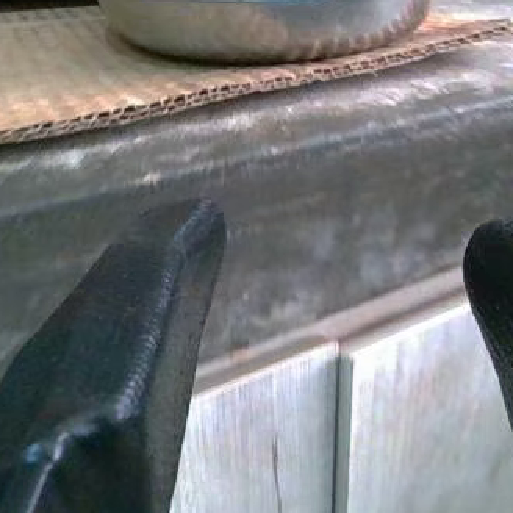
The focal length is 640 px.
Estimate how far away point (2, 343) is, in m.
0.176
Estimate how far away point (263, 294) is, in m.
0.217
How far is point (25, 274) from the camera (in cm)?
17.0
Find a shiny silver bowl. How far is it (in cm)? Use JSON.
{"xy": [213, 27], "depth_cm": 22.3}
